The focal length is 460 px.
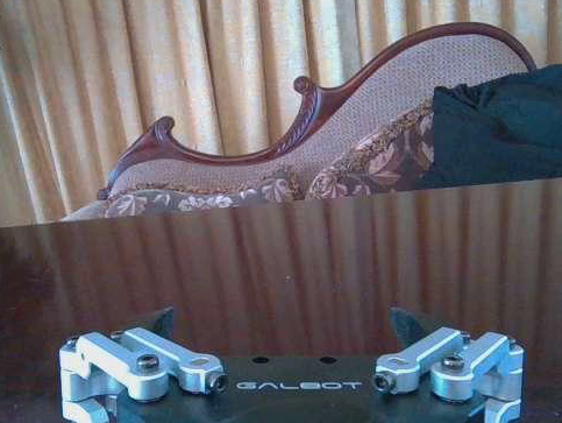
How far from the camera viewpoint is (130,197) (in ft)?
5.217

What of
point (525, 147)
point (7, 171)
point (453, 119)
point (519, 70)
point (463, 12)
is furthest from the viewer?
point (7, 171)

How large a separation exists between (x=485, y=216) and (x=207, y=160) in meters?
1.429

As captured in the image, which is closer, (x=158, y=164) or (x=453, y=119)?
(x=453, y=119)

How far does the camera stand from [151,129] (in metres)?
1.788

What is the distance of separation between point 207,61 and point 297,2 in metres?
0.496

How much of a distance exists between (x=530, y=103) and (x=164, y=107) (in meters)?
1.753

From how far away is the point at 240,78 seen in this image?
2.238 metres

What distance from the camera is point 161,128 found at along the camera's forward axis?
178.3 cm

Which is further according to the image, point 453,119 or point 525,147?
point 453,119

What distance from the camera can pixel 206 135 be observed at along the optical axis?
2.264m

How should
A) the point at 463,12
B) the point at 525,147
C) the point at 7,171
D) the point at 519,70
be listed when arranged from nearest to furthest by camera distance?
the point at 525,147
the point at 519,70
the point at 463,12
the point at 7,171

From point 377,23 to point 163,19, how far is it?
3.364 feet

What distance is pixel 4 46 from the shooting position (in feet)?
7.517

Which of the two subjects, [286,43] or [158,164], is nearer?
[158,164]

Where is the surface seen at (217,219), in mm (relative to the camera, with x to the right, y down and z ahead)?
(-77, 10, 546)

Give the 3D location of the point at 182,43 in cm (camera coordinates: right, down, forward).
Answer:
(-48.6, -82.3, 220.7)

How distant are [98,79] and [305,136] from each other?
4.093 ft

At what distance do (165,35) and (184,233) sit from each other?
1.974 meters

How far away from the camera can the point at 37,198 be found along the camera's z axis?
2.479 m

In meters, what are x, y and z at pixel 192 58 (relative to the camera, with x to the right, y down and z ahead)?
(-0.433, -0.745, 2.200)

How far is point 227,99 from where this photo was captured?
228.3cm

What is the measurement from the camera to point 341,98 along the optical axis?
5.564 ft
